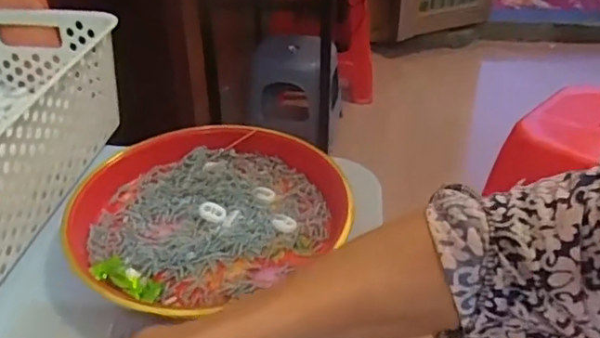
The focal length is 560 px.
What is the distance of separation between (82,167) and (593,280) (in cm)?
42.3

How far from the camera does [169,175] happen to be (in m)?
0.50

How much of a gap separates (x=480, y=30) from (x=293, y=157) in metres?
2.46

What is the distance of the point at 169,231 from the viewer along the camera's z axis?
0.45m

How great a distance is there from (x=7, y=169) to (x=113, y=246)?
0.10 metres

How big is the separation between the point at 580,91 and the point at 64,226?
3.699 ft

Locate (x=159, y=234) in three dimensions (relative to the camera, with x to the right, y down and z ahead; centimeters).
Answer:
(-11.3, 5.3, 44.9)

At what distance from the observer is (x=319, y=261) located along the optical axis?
305 millimetres

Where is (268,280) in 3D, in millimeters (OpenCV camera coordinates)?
(-23, 81, 409)

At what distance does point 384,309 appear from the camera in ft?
0.97

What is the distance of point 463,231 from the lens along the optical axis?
29.7cm

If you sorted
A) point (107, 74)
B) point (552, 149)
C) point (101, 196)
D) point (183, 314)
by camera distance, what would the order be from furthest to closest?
point (552, 149)
point (107, 74)
point (101, 196)
point (183, 314)

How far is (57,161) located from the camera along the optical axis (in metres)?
0.47

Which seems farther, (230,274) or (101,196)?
(101,196)

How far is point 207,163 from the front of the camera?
0.52 metres

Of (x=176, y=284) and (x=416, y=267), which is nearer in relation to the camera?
(x=416, y=267)

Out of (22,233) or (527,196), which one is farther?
(22,233)

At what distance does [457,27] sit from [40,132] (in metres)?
2.61

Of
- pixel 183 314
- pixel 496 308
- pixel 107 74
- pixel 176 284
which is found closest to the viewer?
pixel 496 308

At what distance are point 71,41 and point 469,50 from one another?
2476 mm

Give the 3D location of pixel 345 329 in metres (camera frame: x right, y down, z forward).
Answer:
(0.024, 0.083, 0.291)

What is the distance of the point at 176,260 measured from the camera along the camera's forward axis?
41.7 centimetres

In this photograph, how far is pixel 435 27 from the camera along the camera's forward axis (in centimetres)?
271.6
